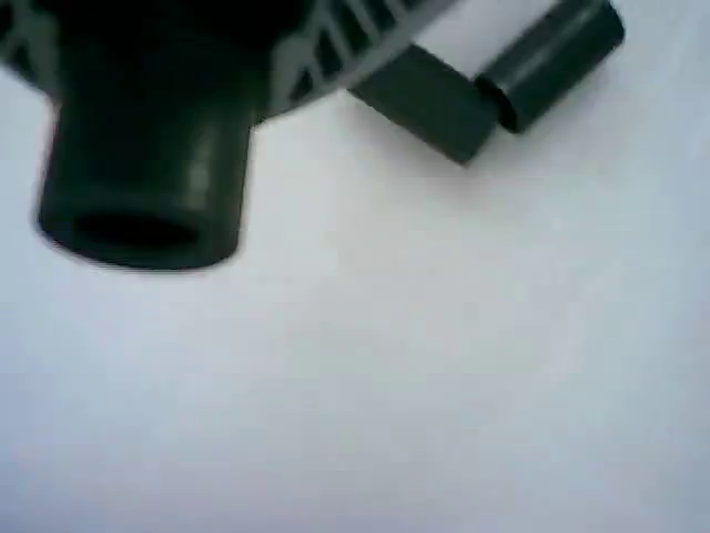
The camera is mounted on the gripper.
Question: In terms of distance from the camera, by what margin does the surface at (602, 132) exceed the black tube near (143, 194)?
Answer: ~9.0 in

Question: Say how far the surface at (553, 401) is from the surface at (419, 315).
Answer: ~3.5 in

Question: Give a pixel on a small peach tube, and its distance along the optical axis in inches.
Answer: not in frame

